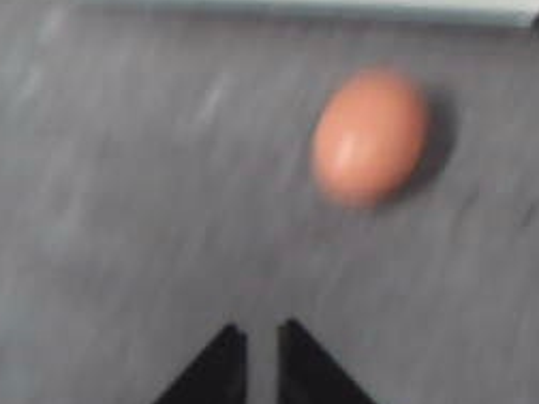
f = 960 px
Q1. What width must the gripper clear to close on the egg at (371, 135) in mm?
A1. roughly 43 mm

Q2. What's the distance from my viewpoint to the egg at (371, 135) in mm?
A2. roughly 376 mm

